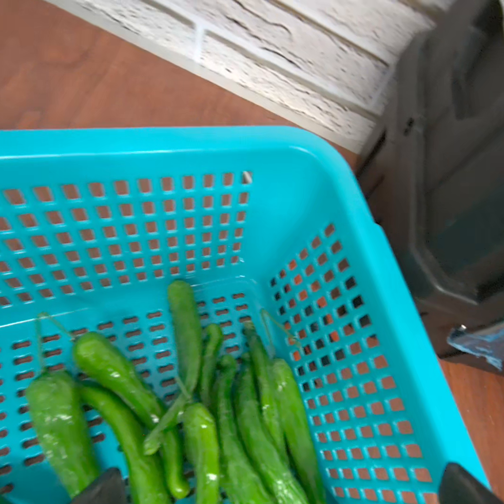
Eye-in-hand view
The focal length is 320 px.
With the gripper as reference, the teal basket near [133, 144] sits to the left.
The axial distance from the jaws to the teal basket near [133, 144] is 9.2 cm.
